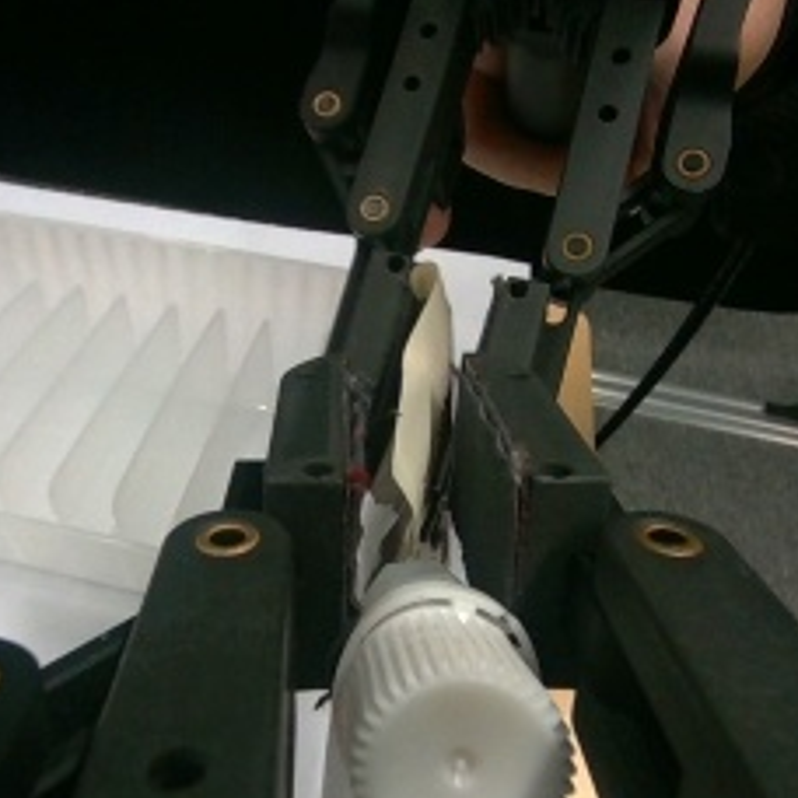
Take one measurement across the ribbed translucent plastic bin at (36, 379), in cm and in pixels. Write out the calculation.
Actual size ~ 16.2 cm
Edges: (17, 562), (83, 229)
Apparent size = sqrt((83 - 17)**2 + (562 - 229)**2) = 339 px
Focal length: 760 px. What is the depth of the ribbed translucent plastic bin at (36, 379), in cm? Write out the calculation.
Depth = focal length * actual size / apparent size = 760 * 16.2 / 339 = 36.3 cm
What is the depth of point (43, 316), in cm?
37.2
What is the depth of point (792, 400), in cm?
131.7
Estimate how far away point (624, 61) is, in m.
0.132
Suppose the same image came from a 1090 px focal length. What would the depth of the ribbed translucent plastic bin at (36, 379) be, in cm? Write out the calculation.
Depth = focal length * actual size / apparent size = 1090 * 16.2 / 339 = 52.1 cm
